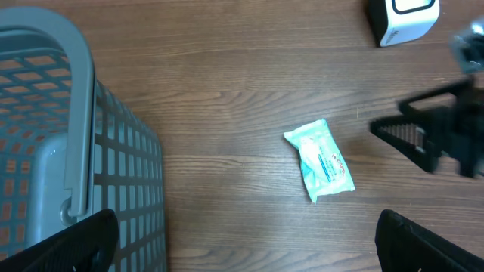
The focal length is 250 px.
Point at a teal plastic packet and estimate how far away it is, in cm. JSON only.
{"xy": [328, 180], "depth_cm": 40.4}
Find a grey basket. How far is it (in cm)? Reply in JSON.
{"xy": [81, 149], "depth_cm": 17.0}
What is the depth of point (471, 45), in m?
0.20
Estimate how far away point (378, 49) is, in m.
0.47
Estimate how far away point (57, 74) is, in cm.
28.8
